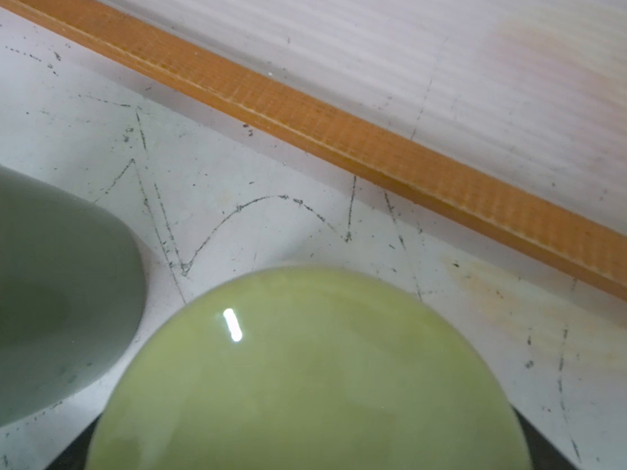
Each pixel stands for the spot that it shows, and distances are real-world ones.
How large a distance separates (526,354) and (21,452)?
206 mm

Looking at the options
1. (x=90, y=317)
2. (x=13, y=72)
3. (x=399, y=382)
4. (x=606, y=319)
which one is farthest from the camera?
(x=13, y=72)

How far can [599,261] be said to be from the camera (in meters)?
0.135

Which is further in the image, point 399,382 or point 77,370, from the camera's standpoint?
point 77,370

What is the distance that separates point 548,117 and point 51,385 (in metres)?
0.213

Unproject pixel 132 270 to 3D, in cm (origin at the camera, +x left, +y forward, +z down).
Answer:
(7.4, 15.2, 1.3)

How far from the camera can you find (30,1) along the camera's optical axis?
0.511ft

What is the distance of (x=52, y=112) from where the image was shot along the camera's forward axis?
175 mm

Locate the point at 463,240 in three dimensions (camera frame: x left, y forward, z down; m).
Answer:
(-0.063, 0.162, 0.001)

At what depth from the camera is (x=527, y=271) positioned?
160mm

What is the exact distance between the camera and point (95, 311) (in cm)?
12.8

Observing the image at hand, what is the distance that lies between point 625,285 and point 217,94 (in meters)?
0.161

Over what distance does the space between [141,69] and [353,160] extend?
0.322 feet

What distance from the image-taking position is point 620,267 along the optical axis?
0.135 metres

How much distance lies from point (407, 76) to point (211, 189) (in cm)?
10.1

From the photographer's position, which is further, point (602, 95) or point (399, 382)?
point (602, 95)

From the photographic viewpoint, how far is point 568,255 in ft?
0.442

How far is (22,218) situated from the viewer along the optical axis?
9.8cm

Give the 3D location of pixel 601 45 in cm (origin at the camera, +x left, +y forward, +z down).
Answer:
(-13.1, 16.9, -8.1)

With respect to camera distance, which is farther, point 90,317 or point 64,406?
point 64,406

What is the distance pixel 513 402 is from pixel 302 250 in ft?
0.322

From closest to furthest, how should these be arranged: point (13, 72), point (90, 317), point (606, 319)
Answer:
1. point (90, 317)
2. point (606, 319)
3. point (13, 72)

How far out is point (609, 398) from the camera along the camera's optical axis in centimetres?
15.4
